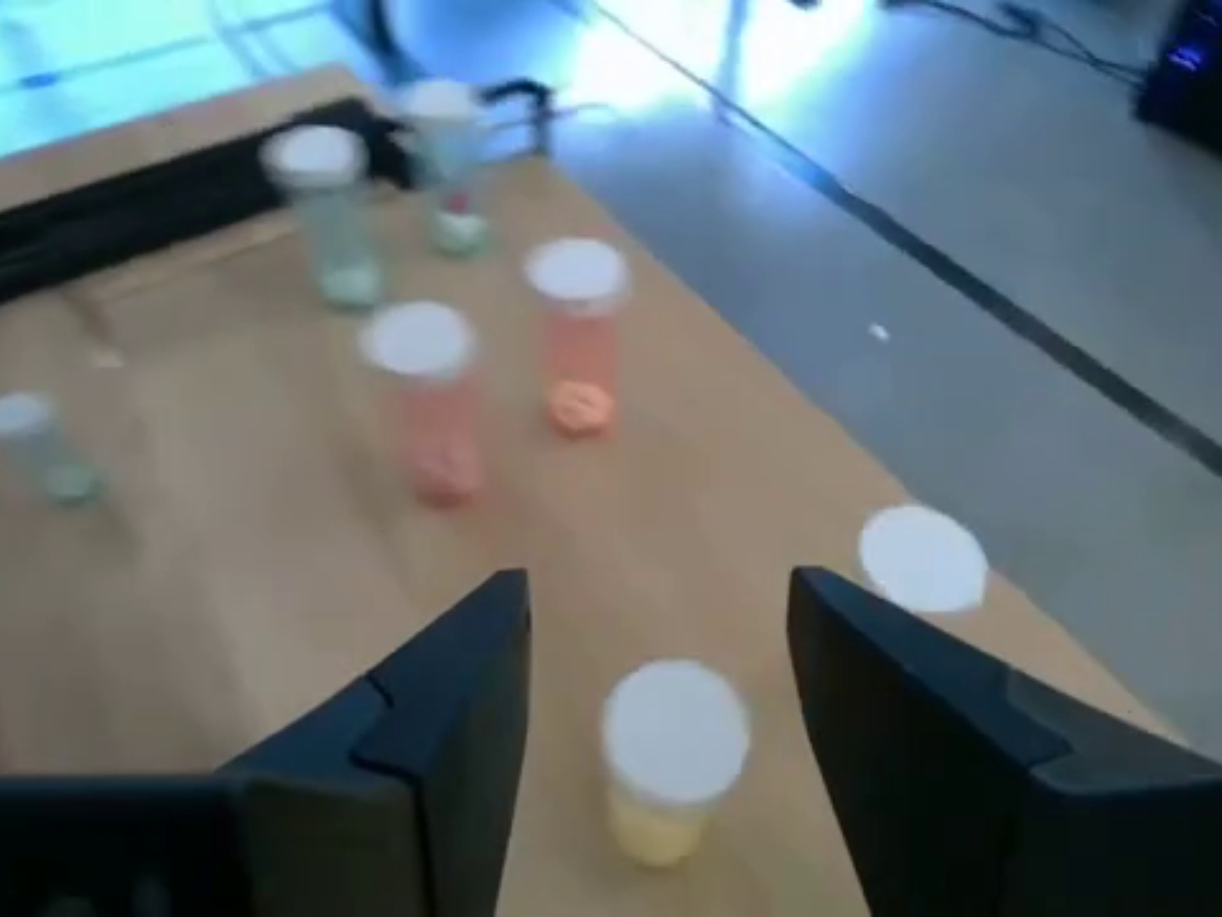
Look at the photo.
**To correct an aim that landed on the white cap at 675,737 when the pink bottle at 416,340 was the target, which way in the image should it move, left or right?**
left

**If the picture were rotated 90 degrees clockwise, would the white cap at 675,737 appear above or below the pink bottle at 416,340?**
below

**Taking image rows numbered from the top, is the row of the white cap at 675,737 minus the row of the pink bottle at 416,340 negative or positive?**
positive

